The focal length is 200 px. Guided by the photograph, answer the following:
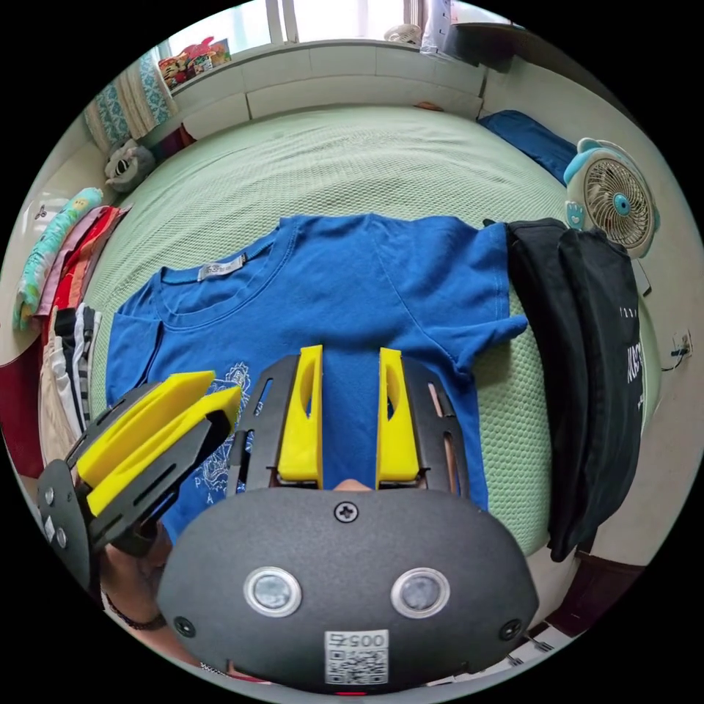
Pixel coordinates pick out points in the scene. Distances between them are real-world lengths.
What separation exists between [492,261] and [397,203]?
0.506ft

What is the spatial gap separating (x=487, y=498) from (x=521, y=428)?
0.074 metres

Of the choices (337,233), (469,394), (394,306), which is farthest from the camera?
(337,233)

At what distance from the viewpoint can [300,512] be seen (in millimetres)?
44

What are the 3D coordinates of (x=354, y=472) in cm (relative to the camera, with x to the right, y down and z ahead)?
(0.1, 9.4, 15.3)

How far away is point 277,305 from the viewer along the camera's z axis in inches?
7.39

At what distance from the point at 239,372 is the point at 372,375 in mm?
124

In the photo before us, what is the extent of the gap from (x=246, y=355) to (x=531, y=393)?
0.939 ft

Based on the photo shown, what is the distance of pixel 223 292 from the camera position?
0.198 metres

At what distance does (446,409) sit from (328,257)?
0.185 m

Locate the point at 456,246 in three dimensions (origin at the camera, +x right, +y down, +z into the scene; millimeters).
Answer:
(107, -116, 179)

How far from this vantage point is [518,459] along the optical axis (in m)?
0.147

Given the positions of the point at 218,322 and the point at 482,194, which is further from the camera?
the point at 482,194

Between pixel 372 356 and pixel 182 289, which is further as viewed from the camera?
pixel 182 289

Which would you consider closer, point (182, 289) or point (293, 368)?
point (293, 368)

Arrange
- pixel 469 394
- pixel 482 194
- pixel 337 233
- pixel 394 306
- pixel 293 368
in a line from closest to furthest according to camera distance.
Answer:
1. pixel 293 368
2. pixel 469 394
3. pixel 394 306
4. pixel 337 233
5. pixel 482 194

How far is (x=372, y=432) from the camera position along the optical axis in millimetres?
160

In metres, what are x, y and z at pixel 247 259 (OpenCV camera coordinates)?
(-0.127, -0.117, 0.209)

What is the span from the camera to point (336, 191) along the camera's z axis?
0.241 m

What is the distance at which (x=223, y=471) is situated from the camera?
15.7 cm

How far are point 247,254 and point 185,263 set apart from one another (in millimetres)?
117

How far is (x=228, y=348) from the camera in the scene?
18.1cm

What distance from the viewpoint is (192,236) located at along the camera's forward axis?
23.3 cm
